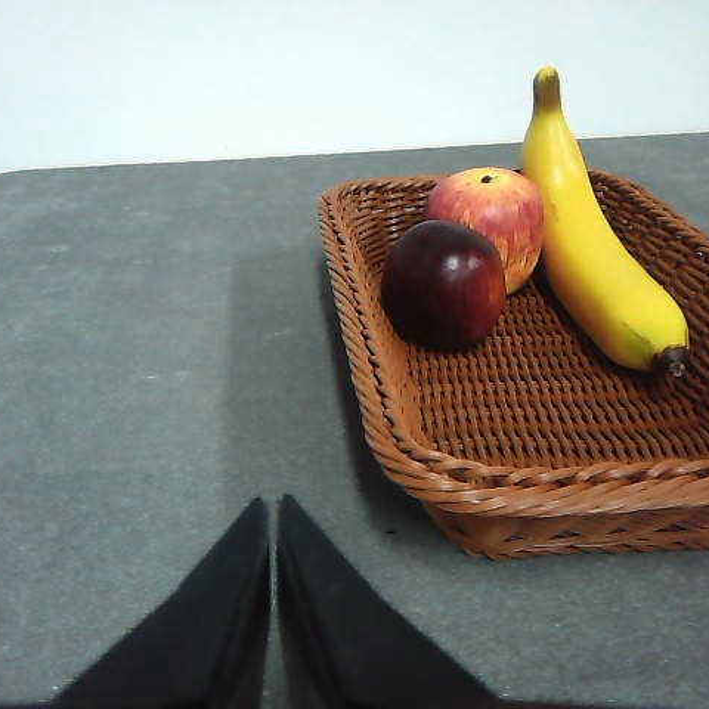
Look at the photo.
Considering only the image's vertical axis, the way the wicker basket near x=533, y=446 lies from the dark red-purple fruit near x=442, y=279 is down.
In this shot, the vertical image direction of the red apple near x=494, y=200 with respect to the wicker basket near x=533, y=446 is up.
to get centred horizontally in the frame, the wicker basket near x=533, y=446 needs to go left.
